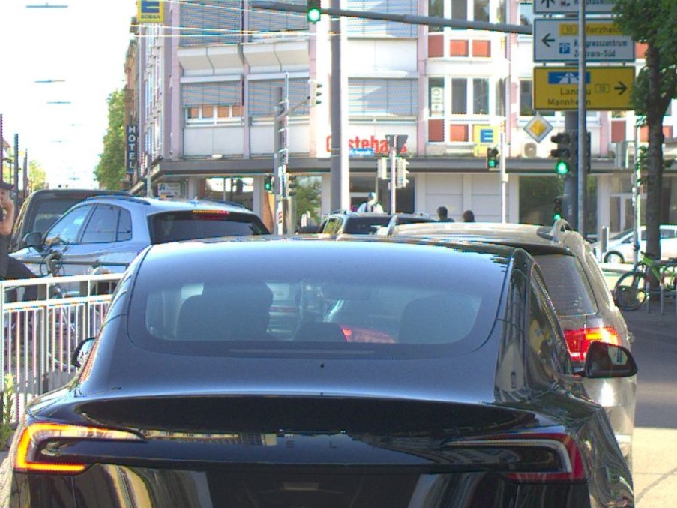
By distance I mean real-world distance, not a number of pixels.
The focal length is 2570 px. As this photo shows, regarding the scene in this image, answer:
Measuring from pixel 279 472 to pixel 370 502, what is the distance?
25 cm

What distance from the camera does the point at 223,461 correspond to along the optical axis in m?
6.60

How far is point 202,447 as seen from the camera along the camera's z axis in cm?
673

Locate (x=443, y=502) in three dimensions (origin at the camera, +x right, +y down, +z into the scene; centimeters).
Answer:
(27, 64, 667)

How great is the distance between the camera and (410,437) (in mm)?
6654

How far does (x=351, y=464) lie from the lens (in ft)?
21.7

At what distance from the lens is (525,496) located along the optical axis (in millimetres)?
6688

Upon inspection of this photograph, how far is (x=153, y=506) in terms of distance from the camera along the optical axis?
6.68m

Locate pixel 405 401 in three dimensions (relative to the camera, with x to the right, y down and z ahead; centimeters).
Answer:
(17, 38, 666)

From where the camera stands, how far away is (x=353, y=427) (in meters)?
6.64

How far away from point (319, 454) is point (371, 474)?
0.14m

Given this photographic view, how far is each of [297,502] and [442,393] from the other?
484 millimetres

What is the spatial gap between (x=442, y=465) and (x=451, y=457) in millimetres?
53

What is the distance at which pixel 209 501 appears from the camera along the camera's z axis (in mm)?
6316

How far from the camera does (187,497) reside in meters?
6.65

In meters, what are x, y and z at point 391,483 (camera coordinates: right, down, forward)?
(0.14, 0.59, 6.61)
